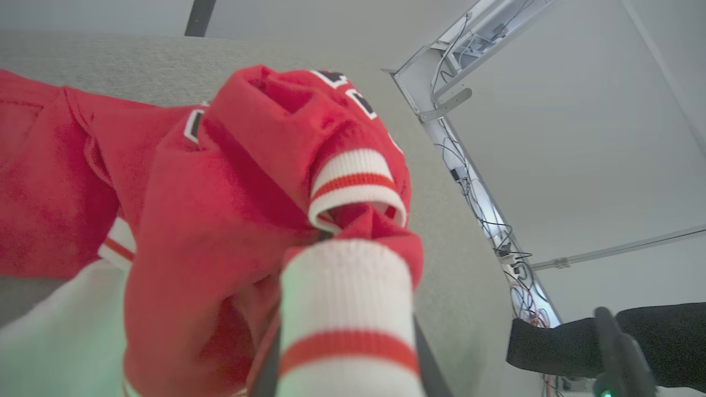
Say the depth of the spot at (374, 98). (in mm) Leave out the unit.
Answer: 404
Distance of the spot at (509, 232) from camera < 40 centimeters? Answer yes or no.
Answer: no
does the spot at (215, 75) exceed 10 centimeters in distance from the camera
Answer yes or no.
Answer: yes
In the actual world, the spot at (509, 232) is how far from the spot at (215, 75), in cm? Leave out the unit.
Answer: 114.8
